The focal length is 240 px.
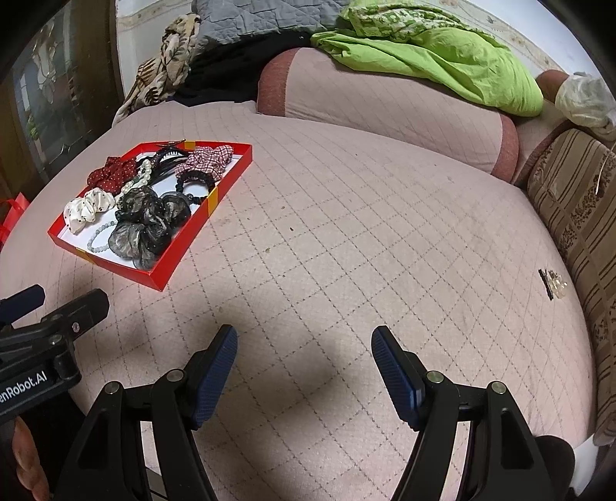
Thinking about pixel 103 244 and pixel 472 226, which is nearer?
pixel 103 244

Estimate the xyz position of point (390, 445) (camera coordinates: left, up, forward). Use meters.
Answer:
(-0.069, -0.142, 0.139)

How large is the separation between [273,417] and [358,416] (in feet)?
0.213

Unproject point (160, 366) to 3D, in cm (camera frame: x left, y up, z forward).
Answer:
(11.9, -8.4, 15.8)

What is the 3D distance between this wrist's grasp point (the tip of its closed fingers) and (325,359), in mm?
65

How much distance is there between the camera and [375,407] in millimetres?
157

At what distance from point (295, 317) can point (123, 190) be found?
33.2 cm

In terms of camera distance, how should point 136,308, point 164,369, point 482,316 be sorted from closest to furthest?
point 164,369, point 136,308, point 482,316

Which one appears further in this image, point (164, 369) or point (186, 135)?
point (186, 135)

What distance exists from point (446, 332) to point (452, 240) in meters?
0.150

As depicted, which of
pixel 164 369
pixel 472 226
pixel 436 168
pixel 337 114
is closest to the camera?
pixel 164 369

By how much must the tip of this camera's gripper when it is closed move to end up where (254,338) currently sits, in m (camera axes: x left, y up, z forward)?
(0.042, -0.023, 0.055)

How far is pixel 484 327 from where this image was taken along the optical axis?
0.671ft

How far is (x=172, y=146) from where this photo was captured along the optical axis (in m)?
0.290

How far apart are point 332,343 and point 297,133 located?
16.88 inches

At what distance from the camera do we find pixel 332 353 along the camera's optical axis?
0.183 m

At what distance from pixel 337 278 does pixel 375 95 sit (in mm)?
519

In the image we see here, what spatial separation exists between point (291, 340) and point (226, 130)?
473 millimetres

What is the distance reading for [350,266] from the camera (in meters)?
0.244

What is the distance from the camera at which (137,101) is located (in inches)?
21.57

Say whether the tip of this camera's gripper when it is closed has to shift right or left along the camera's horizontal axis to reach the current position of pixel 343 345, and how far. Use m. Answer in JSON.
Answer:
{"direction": "right", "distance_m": 0.032}

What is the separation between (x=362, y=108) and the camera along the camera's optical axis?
1.620 ft

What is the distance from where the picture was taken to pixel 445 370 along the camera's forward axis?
177 millimetres

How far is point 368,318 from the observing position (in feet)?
0.681

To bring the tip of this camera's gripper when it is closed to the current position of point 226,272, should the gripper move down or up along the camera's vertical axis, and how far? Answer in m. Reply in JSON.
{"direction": "up", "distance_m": 0.031}

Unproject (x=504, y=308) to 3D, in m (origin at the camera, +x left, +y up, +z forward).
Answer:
(-0.258, -0.054, 0.220)

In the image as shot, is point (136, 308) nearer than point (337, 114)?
Yes
